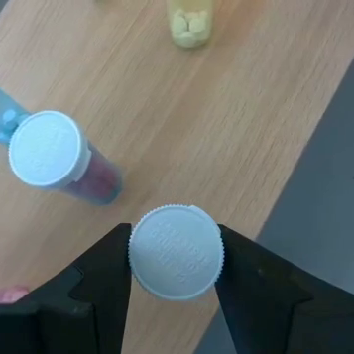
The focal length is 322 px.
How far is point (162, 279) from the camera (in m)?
0.088
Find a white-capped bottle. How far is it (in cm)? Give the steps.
Pixel: (176, 251)
Opposite edges: (176, 204), (176, 300)
Apparent size = 300 - 204 = 96 px
True size: about 2.6 cm
Depth = focal length * true size / apparent size = 322 * 2.6 / 96 = 8.7 cm
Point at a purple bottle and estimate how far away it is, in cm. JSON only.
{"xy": [60, 157], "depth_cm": 10.5}
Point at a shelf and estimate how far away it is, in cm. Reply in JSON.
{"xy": [239, 129], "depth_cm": 15.8}
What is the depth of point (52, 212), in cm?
16.7
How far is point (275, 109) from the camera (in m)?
0.157
